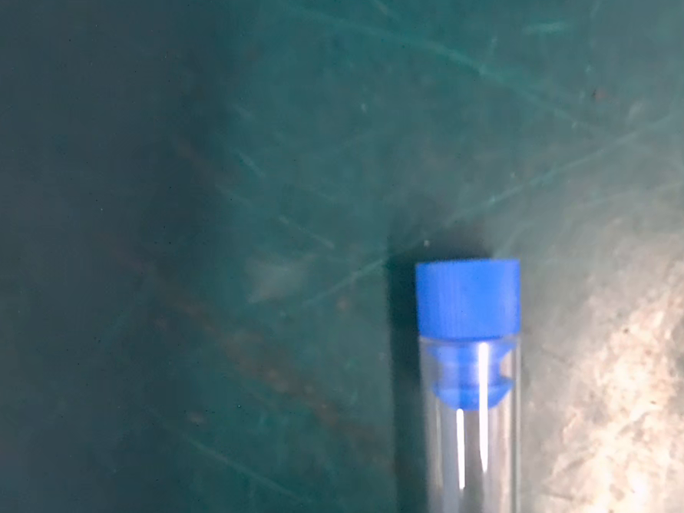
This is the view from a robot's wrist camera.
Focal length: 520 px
Q1. From this vantage point, how far off is the blue stopper located at (467, 299)?
A) 10.4 cm B) 4.8 cm C) 15.3 cm D) 7.0 cm
A1. D) 7.0 cm

Q2. depth from camera for the point at (504, 82)
A) 7.9 cm B) 4.5 cm
A2. A) 7.9 cm

Q3. depth from camera for the point at (220, 232)
A) 5.3 cm B) 13.9 cm C) 3.3 cm D) 8.6 cm
A3. D) 8.6 cm

Q4. How far into the scene is the point at (508, 265), counting from the camera?
A) 15.5 cm B) 7.2 cm
A4. B) 7.2 cm

Q5. What's the depth to the point at (607, 483)?
A) 7.8 cm B) 28.6 cm C) 14.9 cm
A5. A) 7.8 cm

Q6. Give the depth of the point at (341, 10) relative to the camera.
A) 8.2 cm B) 3.9 cm
A6. A) 8.2 cm

Q7. How far back from the lens is the point at (119, 212)?
A) 2.6 cm B) 1.4 cm C) 4.8 cm D) 8.8 cm
A7. D) 8.8 cm

Q8. Depth estimate for the point at (662, 135), please.
A) 7.5 cm B) 16.3 cm
A8. A) 7.5 cm

